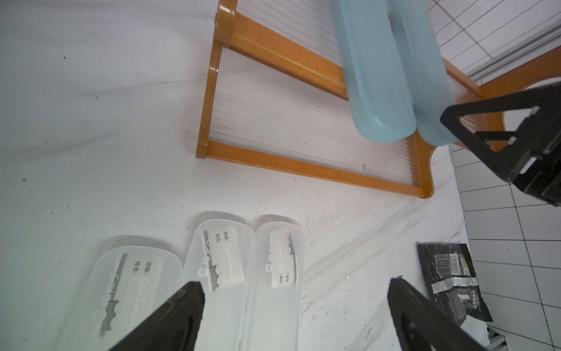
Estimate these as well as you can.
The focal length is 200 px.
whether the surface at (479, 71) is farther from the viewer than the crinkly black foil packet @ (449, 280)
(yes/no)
Yes
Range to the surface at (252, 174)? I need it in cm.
28.5
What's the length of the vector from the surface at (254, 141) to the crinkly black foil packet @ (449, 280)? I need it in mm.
496
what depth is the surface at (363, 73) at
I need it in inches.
6.7
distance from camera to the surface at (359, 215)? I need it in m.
0.372
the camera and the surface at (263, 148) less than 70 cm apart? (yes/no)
Yes
